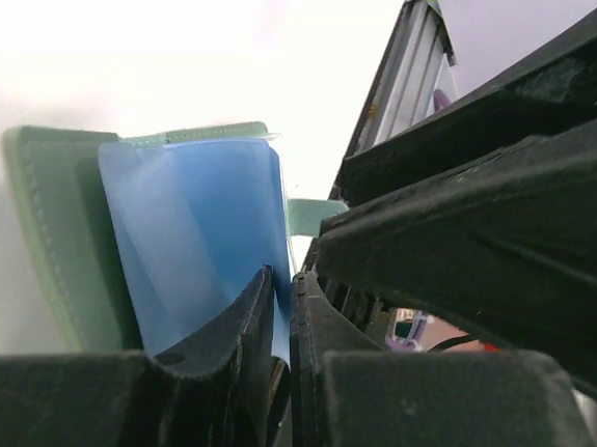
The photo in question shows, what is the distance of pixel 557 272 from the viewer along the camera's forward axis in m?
0.071

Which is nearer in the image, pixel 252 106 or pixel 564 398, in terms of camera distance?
pixel 564 398

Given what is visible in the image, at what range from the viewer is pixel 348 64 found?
29.2 centimetres

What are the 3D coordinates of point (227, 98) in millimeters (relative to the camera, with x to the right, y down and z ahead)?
(-34, -60, 196)

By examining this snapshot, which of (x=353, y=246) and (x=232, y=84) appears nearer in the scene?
(x=353, y=246)

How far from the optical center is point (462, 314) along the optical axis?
0.084 m

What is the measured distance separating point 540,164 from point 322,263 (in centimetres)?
4.6

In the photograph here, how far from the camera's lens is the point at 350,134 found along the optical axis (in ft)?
0.957

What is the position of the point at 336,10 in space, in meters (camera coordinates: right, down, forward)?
(0.026, -0.147, 0.280)

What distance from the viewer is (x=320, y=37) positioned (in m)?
0.262

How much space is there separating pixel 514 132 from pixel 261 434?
0.324 ft

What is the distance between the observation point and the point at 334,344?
80mm

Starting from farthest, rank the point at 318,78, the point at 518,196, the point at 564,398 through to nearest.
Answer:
the point at 318,78 → the point at 518,196 → the point at 564,398

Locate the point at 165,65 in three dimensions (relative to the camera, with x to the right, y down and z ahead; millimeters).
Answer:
(-55, -65, 169)

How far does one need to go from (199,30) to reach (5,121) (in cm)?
9.4

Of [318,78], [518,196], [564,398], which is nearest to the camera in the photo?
[564,398]

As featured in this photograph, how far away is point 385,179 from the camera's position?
0.109 meters

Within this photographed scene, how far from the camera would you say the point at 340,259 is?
0.286 feet

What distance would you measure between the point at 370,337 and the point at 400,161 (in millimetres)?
214

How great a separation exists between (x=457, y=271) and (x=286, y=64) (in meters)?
0.188

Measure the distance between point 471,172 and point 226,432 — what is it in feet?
0.201

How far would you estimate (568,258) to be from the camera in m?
0.069

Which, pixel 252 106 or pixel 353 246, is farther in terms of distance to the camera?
pixel 252 106
